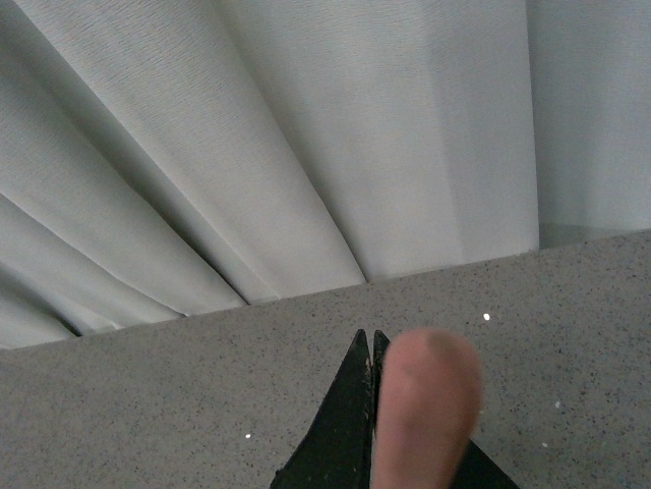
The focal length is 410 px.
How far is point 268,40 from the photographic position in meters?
0.254

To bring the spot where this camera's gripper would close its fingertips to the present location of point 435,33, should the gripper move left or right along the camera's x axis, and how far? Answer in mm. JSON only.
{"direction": "right", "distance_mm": 50}

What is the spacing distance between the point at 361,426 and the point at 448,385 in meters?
0.036

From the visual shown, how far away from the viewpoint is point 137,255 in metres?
0.367

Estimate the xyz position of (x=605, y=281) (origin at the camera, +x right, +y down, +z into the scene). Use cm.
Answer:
(22.6, 2.6, 32.5)

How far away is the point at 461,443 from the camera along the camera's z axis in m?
0.064

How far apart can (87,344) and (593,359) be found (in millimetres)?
553

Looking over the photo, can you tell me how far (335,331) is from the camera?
0.393m

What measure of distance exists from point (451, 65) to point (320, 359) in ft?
0.878

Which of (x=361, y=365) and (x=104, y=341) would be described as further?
(x=104, y=341)

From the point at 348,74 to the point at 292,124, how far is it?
65mm

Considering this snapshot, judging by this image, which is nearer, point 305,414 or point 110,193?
point 110,193

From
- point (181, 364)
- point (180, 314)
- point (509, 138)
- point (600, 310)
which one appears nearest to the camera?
point (509, 138)

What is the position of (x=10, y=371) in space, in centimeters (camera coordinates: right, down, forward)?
(-43.0, 16.6, 54.7)

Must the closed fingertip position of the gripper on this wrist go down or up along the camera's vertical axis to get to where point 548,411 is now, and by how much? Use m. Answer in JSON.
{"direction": "down", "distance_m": 0.092}

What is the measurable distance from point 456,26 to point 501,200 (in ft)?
0.494

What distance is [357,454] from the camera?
0.061 m

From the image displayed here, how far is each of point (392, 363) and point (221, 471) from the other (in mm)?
331

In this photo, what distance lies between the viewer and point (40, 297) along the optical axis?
0.510m

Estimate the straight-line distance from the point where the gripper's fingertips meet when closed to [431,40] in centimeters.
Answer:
18.3

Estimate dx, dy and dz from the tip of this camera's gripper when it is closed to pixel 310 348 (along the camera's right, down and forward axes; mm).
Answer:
(-23, 74, 291)

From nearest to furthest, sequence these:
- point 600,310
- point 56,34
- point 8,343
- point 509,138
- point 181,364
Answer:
point 56,34 < point 509,138 < point 600,310 < point 181,364 < point 8,343

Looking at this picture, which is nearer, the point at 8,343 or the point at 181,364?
the point at 181,364

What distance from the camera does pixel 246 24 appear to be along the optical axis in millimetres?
247

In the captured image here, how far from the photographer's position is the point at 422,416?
70mm

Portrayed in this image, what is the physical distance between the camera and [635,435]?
0.853 ft

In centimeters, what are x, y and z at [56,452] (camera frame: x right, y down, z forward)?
(-29.0, 21.9, 43.2)
